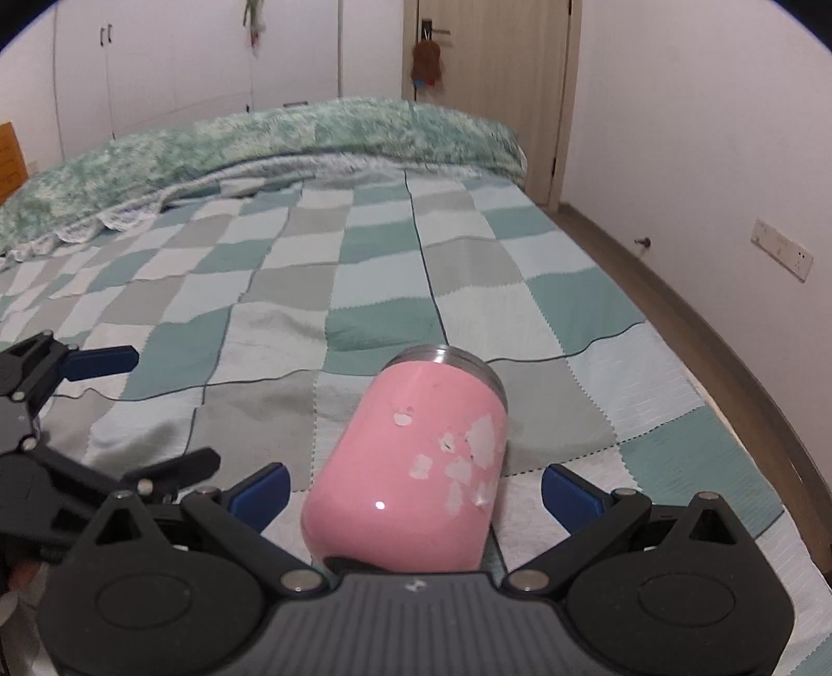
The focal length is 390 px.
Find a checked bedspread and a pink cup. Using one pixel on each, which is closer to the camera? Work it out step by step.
Checked bedspread: pixel (364, 260), depth ≈ 43.8 cm
Pink cup: pixel (416, 463), depth ≈ 14.8 cm
Depths: 14.8 < 43.8
Closer: pink cup
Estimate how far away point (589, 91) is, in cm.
147.3
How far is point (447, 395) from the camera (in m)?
0.18
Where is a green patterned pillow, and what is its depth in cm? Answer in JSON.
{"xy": [260, 141], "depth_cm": 66.8}
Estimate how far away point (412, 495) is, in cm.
14.0
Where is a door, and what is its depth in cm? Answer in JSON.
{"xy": [484, 52], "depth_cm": 141.1}
